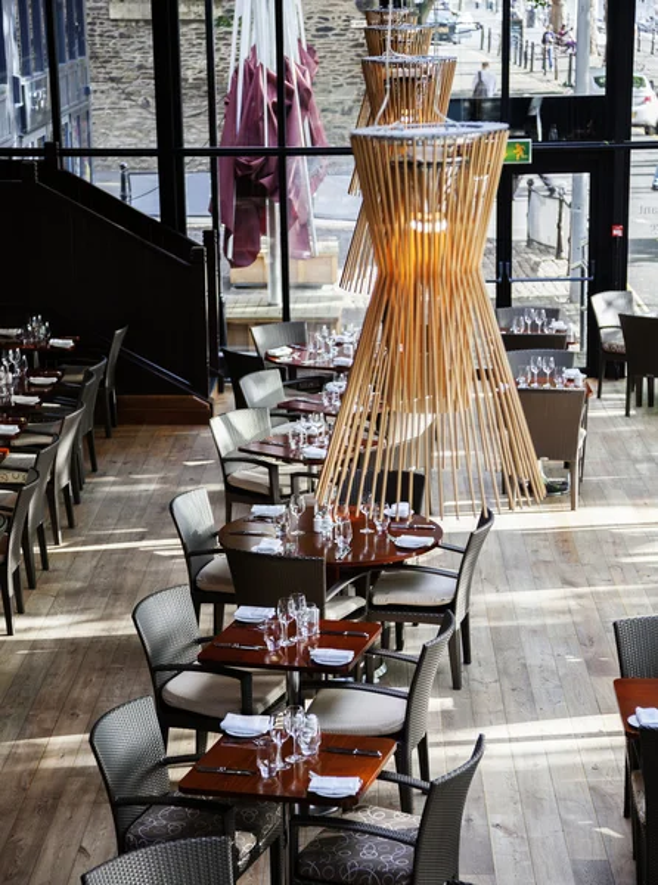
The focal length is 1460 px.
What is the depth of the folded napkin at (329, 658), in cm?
627.0
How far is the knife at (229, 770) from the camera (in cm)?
546.1
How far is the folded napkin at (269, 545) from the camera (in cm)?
773.0
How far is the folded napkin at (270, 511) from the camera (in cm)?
843.0
